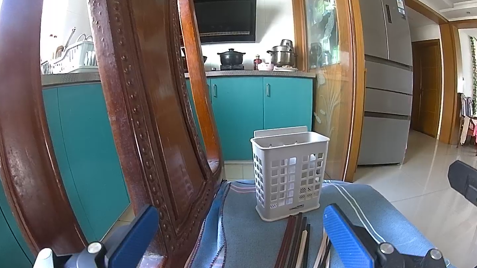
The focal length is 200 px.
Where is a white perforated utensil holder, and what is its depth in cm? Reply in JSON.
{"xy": [290, 174], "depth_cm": 36.2}
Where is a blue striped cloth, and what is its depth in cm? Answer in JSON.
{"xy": [249, 266], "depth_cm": 26.9}
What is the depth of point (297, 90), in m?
1.561
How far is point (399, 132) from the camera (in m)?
1.485
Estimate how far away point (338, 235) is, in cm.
9.0
